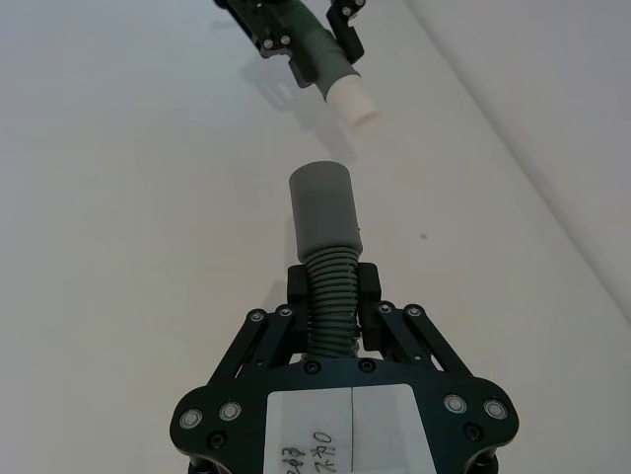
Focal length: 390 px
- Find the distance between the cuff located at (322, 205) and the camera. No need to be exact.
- 7 inches.
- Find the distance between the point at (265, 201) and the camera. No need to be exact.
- 11 inches.
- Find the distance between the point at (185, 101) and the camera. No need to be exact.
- 13 inches.
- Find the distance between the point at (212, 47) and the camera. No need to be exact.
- 14 inches.
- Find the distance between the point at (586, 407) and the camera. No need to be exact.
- 10 inches.
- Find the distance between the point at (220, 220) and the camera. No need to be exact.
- 11 inches.
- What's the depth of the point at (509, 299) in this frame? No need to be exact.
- 11 inches.
